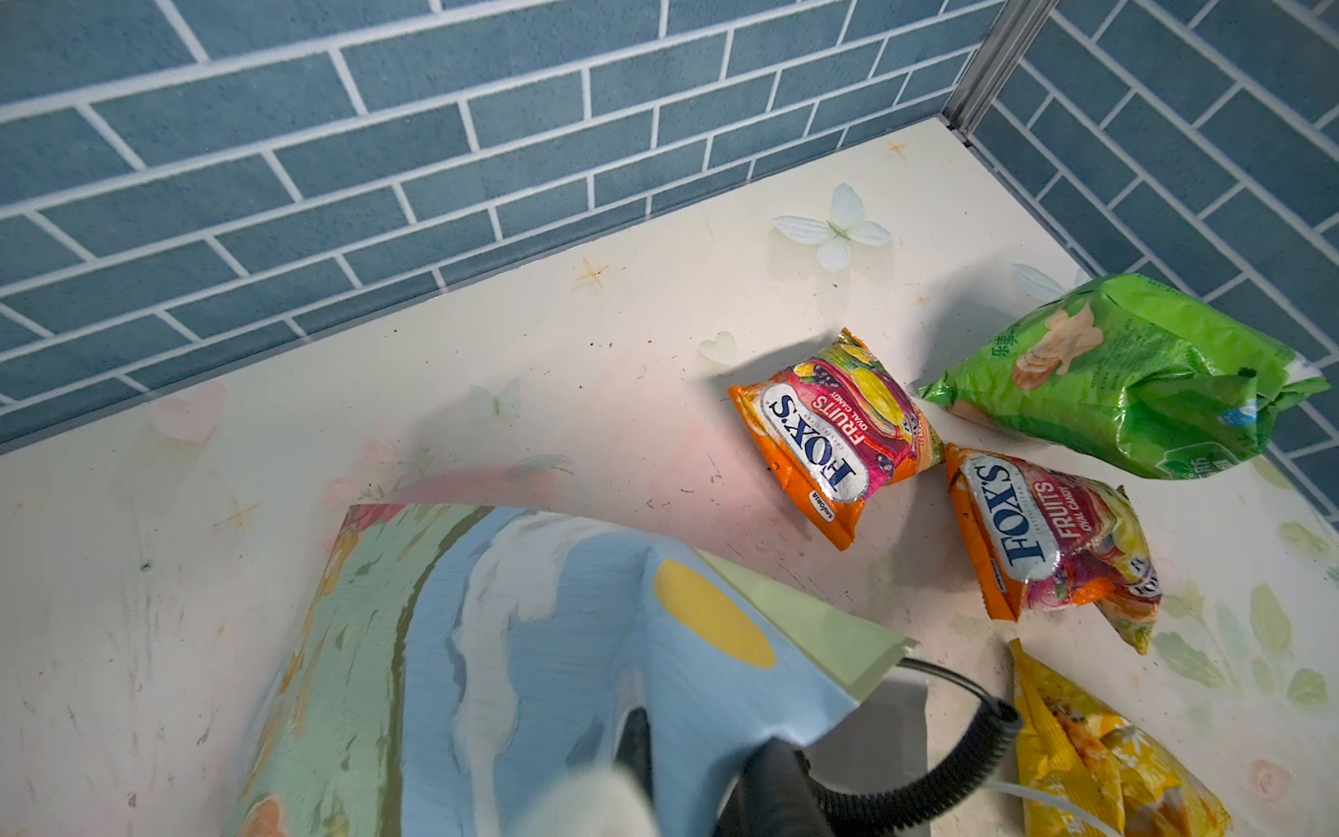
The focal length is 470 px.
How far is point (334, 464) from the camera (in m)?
0.36
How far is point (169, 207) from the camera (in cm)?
29.5
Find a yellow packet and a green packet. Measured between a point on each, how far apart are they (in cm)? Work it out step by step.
Yellow packet: pixel (1090, 757), depth ≈ 28.0 cm
Green packet: pixel (1132, 376), depth ≈ 29.5 cm
Gap in the image plane ≈ 21.8 cm
Depth gap = 29.5 - 28.0 = 1.5 cm
Straight-line distance = √(gap in the image plane² + depth gap²) = √(21.8² + 1.5²) = 21.9 cm
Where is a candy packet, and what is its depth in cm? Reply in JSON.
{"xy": [844, 437], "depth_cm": 33.3}
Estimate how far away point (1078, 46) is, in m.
0.48
